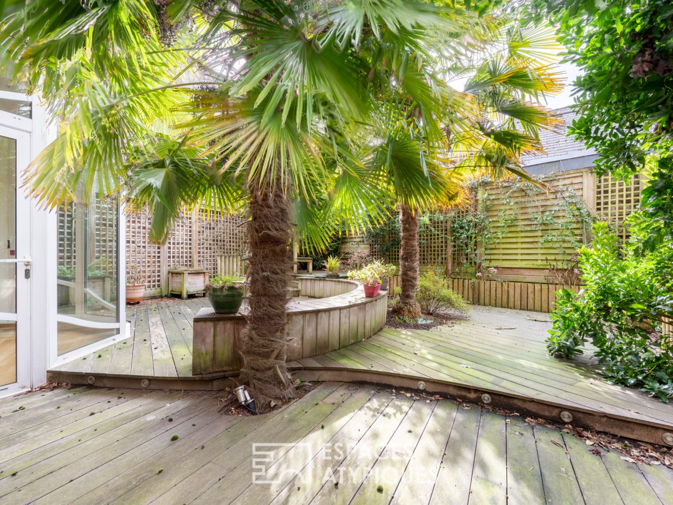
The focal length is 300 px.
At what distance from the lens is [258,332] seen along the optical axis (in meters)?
2.21

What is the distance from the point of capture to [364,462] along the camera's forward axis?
1609mm

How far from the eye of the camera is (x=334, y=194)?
2.65m

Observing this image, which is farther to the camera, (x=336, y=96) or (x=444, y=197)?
(x=444, y=197)

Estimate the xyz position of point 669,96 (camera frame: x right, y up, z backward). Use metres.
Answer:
(1.05, 0.49, -0.91)

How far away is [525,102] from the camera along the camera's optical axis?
292 cm

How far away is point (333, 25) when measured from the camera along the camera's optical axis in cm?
141

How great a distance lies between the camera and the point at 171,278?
6.37 metres

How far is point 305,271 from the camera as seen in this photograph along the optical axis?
330 inches

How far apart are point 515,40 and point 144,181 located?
11.3 feet

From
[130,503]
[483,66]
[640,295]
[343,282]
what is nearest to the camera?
[130,503]

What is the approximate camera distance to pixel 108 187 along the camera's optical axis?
185 centimetres

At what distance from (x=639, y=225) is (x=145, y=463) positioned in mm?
3079

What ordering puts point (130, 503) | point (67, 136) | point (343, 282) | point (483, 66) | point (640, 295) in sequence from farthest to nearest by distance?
point (343, 282), point (483, 66), point (640, 295), point (67, 136), point (130, 503)

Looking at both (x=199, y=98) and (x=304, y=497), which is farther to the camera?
(x=199, y=98)

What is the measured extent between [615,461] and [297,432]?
180cm

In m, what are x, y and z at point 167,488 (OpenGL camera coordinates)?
(-0.81, -1.13, -1.45)

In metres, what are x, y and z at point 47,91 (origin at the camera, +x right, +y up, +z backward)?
(-1.53, 0.86, -1.63)

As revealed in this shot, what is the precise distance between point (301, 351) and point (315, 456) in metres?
1.20

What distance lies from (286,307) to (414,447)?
4.06 feet

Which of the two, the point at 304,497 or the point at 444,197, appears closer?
the point at 304,497

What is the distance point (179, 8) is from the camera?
5.51 ft

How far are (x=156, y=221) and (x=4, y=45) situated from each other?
3.93 feet
